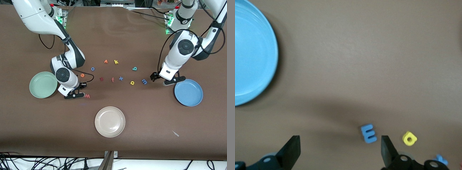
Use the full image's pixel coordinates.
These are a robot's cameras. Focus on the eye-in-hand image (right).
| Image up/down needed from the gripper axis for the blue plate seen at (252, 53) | Up |
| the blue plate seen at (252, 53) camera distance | 255 millimeters |
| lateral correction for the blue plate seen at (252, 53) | 171 millimeters to the left |
